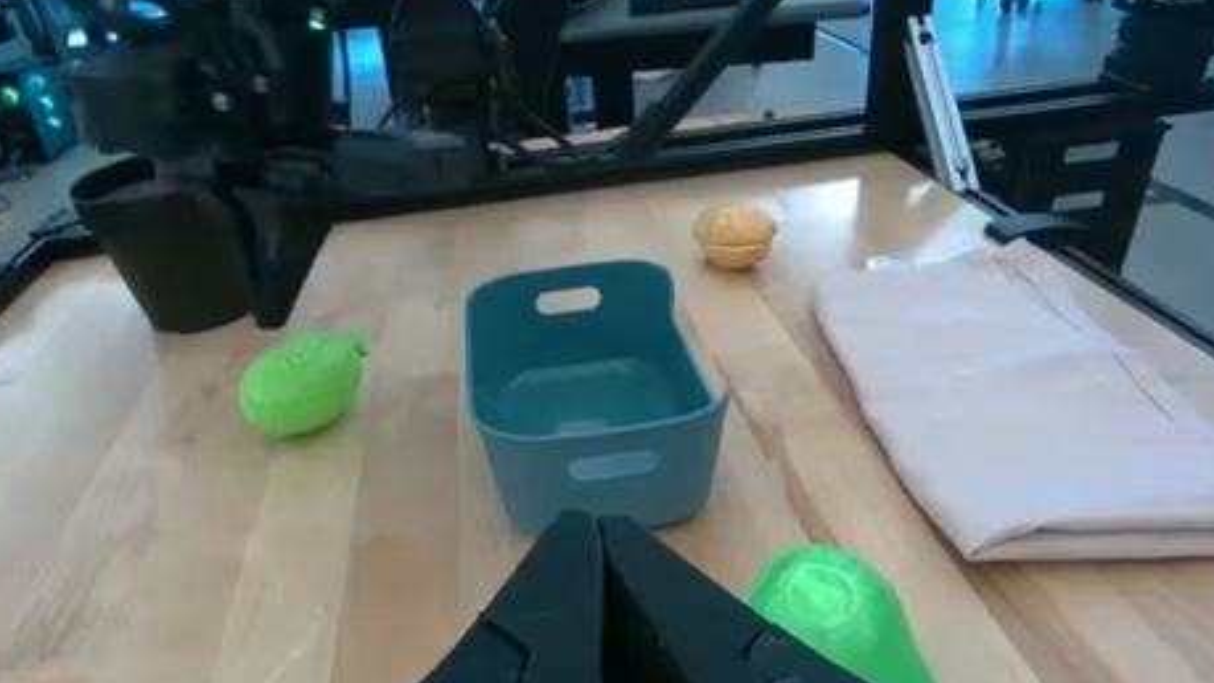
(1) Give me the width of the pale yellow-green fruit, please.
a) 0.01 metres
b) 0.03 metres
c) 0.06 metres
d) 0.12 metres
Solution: c)
